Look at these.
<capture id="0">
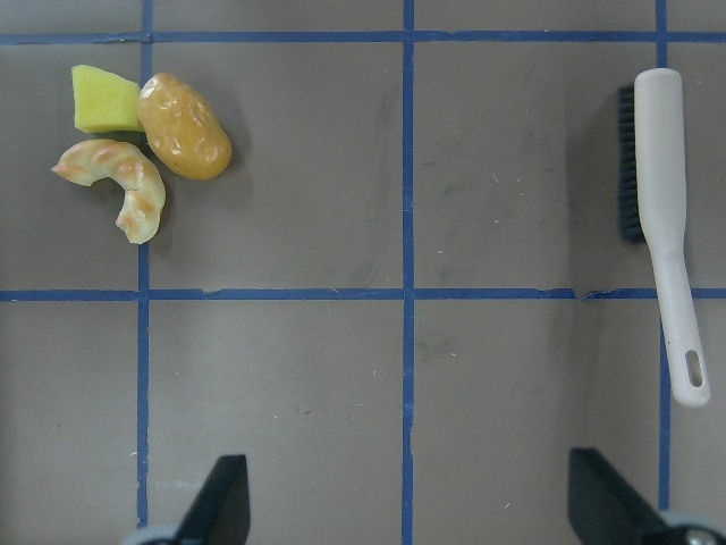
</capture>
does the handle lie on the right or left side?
right
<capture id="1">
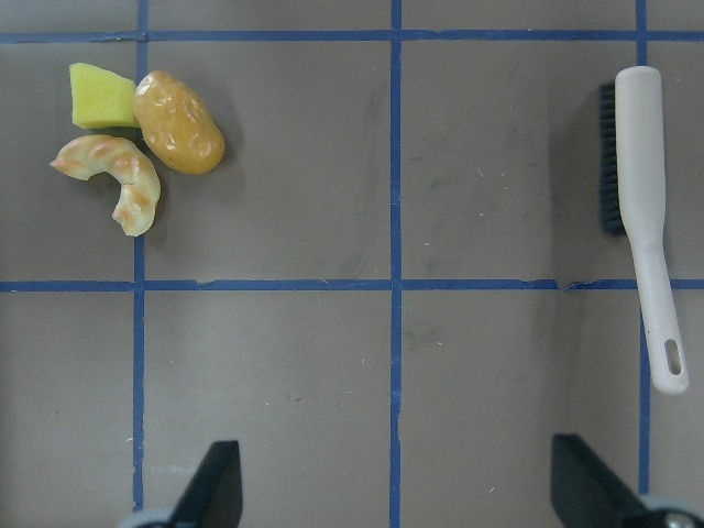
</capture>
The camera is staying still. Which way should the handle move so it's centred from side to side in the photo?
left
